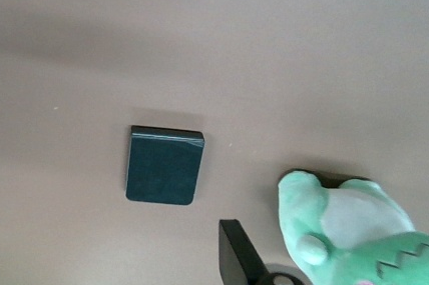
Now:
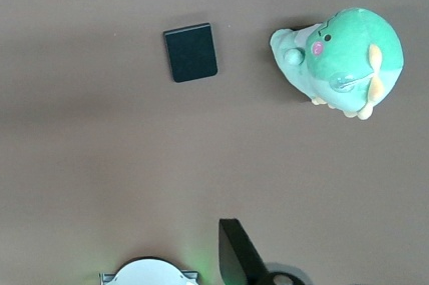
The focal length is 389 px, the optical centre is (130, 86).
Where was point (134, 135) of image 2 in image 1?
[51, 239]
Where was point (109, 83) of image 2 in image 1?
[30, 169]
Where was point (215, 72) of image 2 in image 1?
[187, 202]
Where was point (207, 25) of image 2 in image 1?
[200, 139]
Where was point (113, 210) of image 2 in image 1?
out of view
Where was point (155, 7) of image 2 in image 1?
[129, 90]
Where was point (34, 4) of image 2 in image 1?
out of view
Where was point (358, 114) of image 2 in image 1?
out of view
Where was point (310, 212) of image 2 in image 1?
out of view
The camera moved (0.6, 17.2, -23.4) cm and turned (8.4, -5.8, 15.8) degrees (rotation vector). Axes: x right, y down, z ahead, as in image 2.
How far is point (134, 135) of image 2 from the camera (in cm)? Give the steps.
Match in image 1: (51, 239)
Lens distortion: small
Without the rotation = (51, 239) rotated by (-8.4, 5.8, -15.8) degrees = (142, 319)
Disparity in y = 319 − 135 = 184 px
Pixels from centre = 319 − 86 = 233 px
Depth = (focal length × move down − pixels from centre × move ahead) ÷ disparity = (389 × 17.2 − 233 × (-23.4)) ÷ 184 = (6690.8 − (-5452.2)) ÷ 184 = 12143 ÷ 184 = 66.0 cm
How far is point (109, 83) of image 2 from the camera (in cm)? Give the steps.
Match in image 1: (30, 169)
Lens distortion: small
Without the rotation = (30, 169) rotated by (-8.4, 5.8, -15.8) degrees = (102, 248)
Disparity in y = 248 − 83 = 165 px
Pixels from centre = 248 − 86 = 162 px
Depth = (focal length × move down − pixels from centre × move ahead) ÷ disparity = (389 × 17.2 − 162 × (-23.4)) ÷ 165 = (6690.8 − (-3790.8)) ÷ 165 = 10481.6 ÷ 165 = 63.5 cm
